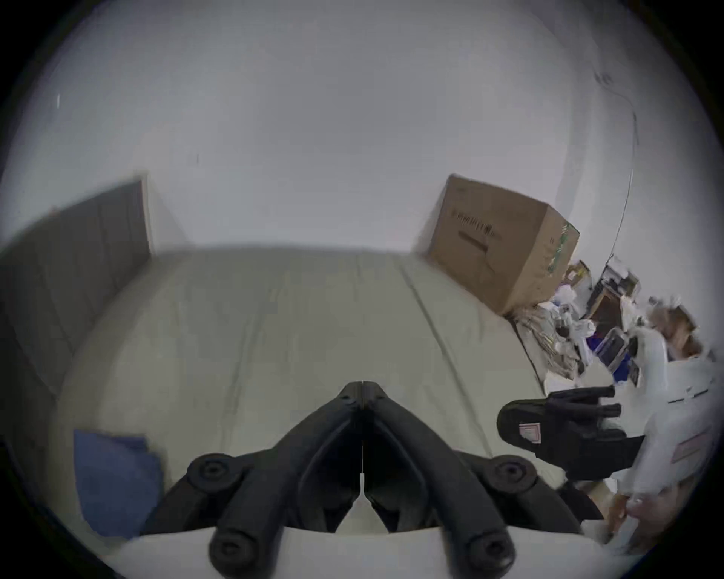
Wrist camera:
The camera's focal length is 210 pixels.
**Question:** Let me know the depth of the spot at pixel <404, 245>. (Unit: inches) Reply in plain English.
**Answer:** The spot at pixel <404, 245> sits 44.8 in from the camera.

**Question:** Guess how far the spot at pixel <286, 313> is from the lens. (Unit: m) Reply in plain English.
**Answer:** The estimated depth of the spot at pixel <286, 313> from the camera is 0.592 m.

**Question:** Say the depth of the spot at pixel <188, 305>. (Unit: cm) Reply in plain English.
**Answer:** The spot at pixel <188, 305> lies at roughly 52.0 cm from the camera.

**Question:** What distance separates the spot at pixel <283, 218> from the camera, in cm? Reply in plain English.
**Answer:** In this image, the depth of the spot at pixel <283, 218> is roughly 86.9 cm.

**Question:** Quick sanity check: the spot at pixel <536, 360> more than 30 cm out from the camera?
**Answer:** yes

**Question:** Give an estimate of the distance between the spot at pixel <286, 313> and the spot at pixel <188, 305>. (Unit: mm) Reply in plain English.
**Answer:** The estimated distance from the spot at pixel <188, 305> to the spot at pixel <286, 313> is 327 mm.

